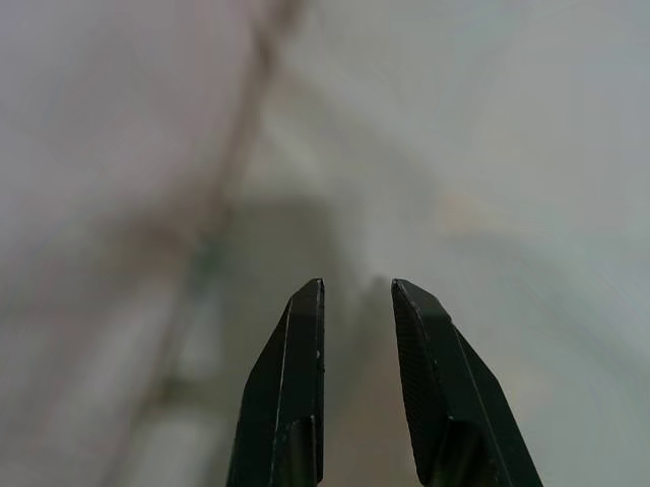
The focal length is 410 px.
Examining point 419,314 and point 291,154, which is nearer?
point 419,314

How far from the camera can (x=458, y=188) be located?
0.401 feet

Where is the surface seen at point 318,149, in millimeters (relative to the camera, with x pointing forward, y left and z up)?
(129, 2, 28)

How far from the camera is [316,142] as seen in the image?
130 millimetres

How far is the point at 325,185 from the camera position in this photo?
12.6 centimetres

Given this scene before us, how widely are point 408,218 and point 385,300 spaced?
28 millimetres

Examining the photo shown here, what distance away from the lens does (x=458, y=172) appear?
0.406ft

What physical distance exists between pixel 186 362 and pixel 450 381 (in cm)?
7.0

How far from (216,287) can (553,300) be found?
90mm

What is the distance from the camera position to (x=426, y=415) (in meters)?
0.08

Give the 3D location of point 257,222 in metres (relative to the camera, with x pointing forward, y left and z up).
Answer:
(0.124, 0.020, 0.005)

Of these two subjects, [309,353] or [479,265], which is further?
[479,265]

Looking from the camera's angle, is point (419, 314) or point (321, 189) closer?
point (419, 314)

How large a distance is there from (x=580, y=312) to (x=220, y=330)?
0.309 feet

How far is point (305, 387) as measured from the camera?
0.07m

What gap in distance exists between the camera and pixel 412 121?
0.420 ft

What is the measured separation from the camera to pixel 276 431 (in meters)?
0.07

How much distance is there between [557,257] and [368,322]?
5.6 centimetres

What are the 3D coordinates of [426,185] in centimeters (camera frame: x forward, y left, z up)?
(12.3, -3.0, 1.6)

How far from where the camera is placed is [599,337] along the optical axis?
0.10 meters
